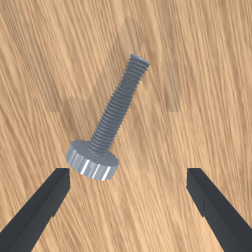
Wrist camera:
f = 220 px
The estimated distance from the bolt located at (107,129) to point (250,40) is 6.1 in.
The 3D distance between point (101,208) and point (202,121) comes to 5.6 in.
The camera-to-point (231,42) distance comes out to 8.0 in.
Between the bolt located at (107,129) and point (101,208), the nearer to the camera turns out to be the bolt located at (107,129).
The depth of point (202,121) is 8.6 in.
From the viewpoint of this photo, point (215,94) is 8.4 in away.
